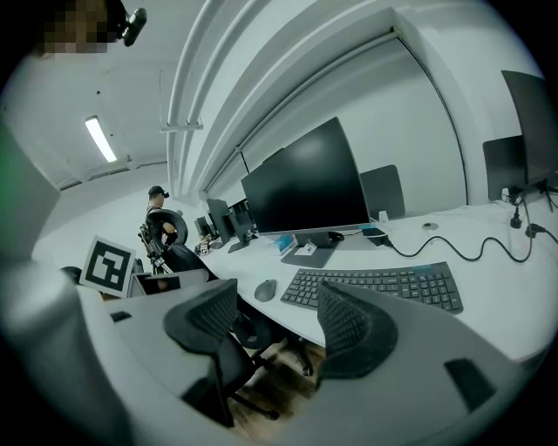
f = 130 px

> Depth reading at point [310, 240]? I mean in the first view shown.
57.9 cm
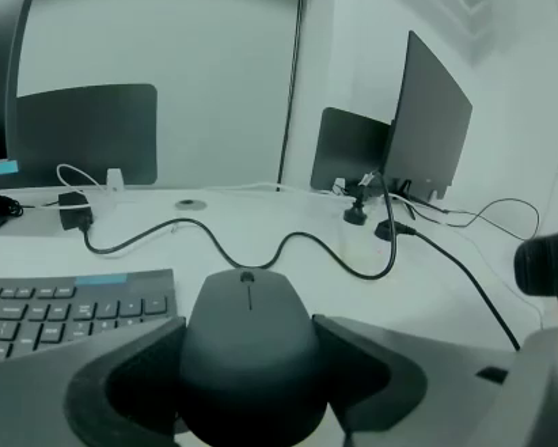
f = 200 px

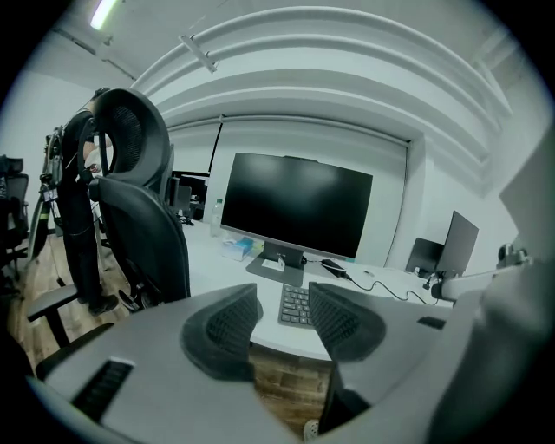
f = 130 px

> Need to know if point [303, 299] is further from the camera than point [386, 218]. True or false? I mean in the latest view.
False
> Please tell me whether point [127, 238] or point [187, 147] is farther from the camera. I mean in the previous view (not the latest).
Point [187, 147]
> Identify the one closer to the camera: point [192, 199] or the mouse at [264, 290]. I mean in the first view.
The mouse at [264, 290]
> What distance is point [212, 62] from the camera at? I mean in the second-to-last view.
57.0 cm
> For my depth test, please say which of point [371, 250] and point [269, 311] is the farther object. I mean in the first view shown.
Point [371, 250]
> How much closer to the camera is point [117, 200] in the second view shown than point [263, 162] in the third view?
11.9 cm
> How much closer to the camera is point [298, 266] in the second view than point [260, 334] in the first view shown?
21.8 cm
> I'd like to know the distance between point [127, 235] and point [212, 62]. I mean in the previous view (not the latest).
65.7 cm
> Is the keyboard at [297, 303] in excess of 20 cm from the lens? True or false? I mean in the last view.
True
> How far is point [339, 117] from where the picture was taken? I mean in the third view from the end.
68.7 cm
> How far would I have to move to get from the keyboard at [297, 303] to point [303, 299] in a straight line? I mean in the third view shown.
2.7 cm
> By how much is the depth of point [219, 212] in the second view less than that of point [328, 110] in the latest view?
40.7 cm
